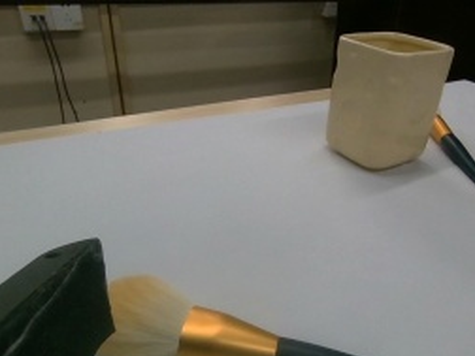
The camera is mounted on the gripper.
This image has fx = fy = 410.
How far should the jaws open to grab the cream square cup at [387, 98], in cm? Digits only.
10.0
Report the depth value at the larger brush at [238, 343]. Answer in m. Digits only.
0.198
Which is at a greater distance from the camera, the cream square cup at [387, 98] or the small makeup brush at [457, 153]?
small makeup brush
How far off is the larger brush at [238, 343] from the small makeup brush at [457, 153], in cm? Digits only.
32.9
